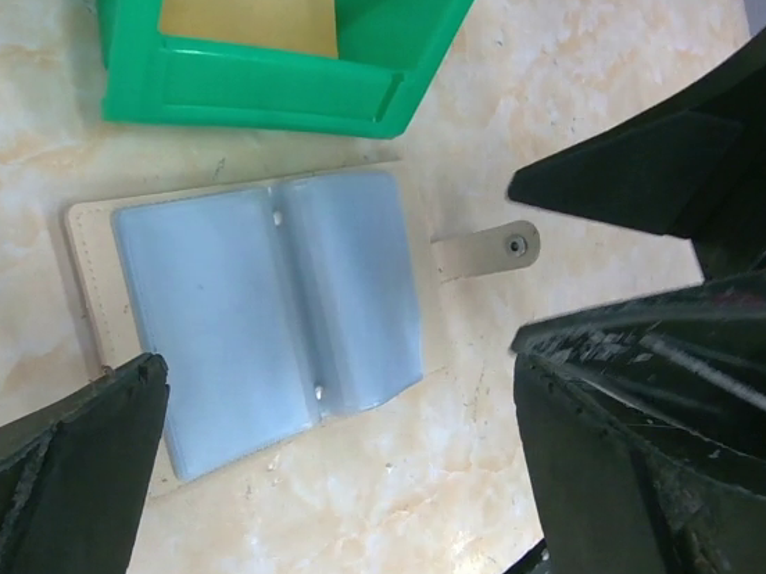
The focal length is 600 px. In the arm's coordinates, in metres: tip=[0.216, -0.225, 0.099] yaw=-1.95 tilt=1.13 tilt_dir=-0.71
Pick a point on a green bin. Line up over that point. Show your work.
Green bin: pixel (183, 81)
Going straight down, the gripper lands at: (208, 375)
Gap right in the image: about -0.027 m
Gap up in the image: about 0.089 m
Image right, in the arm's axes = (cos(yaw), sin(yaw)) = (cos(-1.95), sin(-1.95)) = (-0.370, -0.929)
Image up, in the arm's axes = (-sin(yaw), cos(yaw)) = (0.929, -0.370)
Move = gap right * image right + gap up * image up = -0.027 * (-0.370, -0.929) + 0.089 * (0.929, -0.370) = (0.093, -0.008) m
Target = tip + move = (0.216, -0.225) + (0.093, -0.008) = (0.309, -0.233) m
Distance to move = sqrt(0.093^2 + (-0.008)^2) = 0.093 m
Already lined up (within 0.02 m)? 0.093 >= 0.02, so no
